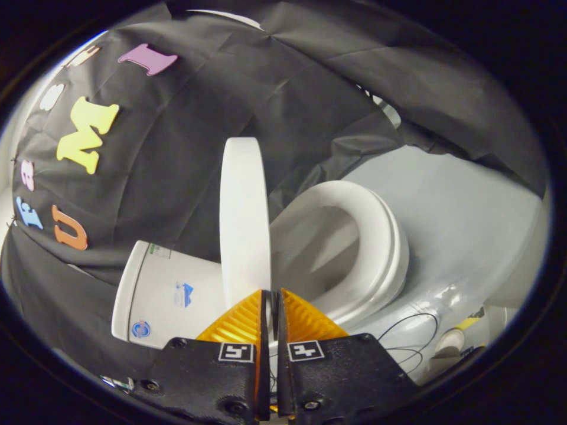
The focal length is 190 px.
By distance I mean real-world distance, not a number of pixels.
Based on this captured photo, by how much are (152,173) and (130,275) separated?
0.622 m

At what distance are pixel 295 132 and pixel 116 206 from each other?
1.043m

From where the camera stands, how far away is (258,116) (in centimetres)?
82.3

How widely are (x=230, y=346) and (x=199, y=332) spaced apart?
1.391 feet

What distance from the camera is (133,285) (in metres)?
0.315

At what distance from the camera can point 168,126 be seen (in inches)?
25.85

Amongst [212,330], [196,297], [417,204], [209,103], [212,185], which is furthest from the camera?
[212,185]

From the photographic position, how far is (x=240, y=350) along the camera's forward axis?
0.058 meters

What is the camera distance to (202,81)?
1.975 feet

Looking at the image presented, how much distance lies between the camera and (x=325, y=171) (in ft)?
3.450

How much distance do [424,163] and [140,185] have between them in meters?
1.298

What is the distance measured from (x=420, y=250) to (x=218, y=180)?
0.952 m

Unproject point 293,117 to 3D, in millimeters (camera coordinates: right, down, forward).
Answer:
(59, -543, 840)

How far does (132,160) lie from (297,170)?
2.881 ft

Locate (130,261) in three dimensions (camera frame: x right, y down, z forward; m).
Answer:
(-0.399, 0.147, 0.363)

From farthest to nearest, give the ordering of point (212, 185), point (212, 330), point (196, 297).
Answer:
point (212, 185) > point (196, 297) > point (212, 330)

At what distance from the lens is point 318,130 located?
0.890 metres

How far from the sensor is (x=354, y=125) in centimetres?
81.0

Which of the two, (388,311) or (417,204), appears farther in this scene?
(417,204)

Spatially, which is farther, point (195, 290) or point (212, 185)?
point (212, 185)

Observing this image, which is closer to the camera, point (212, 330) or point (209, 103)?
point (212, 330)

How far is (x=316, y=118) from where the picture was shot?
840 millimetres

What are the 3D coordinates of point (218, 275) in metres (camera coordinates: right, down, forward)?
(-0.201, 0.227, 0.544)
